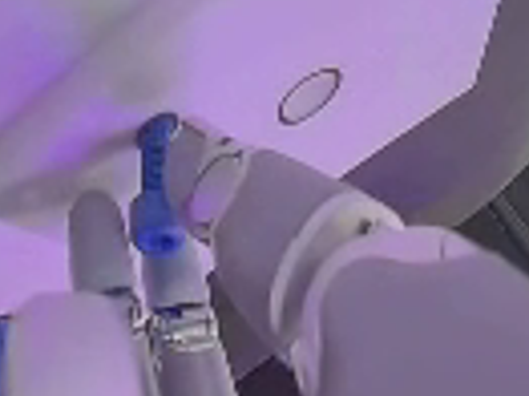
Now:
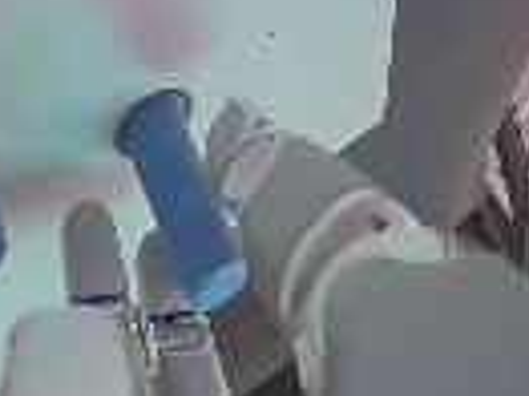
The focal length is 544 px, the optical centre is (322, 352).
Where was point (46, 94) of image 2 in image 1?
[235, 74]
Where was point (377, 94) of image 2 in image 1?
[473, 64]
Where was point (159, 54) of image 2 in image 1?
[323, 40]
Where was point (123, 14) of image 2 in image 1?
[304, 10]
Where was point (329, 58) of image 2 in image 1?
[445, 37]
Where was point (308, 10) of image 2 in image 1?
[438, 0]
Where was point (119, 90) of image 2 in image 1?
[288, 72]
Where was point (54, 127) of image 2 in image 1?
[234, 99]
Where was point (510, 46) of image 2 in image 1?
out of view
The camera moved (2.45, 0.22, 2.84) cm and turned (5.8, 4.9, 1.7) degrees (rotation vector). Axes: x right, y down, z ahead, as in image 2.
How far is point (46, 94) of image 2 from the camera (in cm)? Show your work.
Same point in image 1: (235, 74)
Lens distortion: too large to triangulate
Depth ≈ 10.2 cm
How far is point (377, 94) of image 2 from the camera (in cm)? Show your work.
Same point in image 1: (473, 64)
Lens distortion: too large to triangulate
Depth ≈ 21.4 cm
